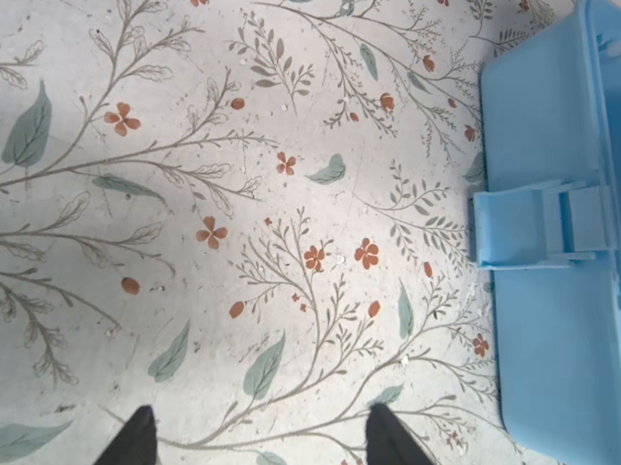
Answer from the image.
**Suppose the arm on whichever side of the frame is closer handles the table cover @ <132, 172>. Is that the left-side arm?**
yes

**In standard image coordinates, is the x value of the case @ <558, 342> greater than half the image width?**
yes

